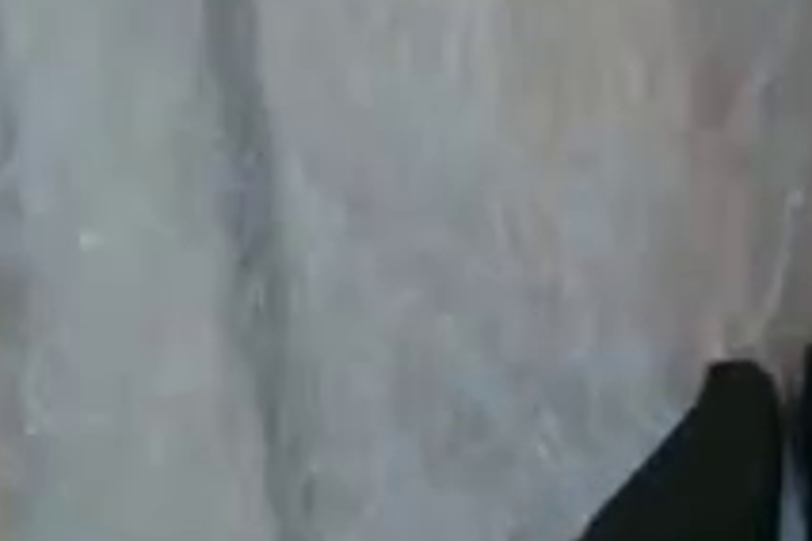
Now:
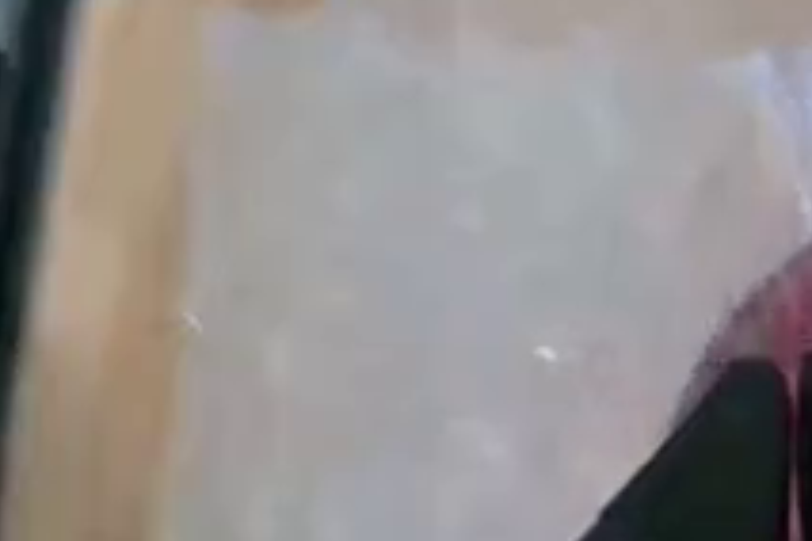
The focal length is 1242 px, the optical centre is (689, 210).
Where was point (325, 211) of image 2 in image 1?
out of view
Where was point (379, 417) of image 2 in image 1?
out of view
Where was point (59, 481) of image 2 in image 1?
out of view
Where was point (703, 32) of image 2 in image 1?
out of view
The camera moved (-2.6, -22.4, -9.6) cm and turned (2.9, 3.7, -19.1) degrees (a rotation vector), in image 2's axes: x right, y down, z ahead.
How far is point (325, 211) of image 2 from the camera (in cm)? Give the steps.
Same point in image 1: out of view, so can't triangulate
Depth ≈ 27.2 cm
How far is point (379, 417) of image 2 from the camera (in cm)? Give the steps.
Same point in image 1: out of view, so can't triangulate
Depth ≈ 26.0 cm
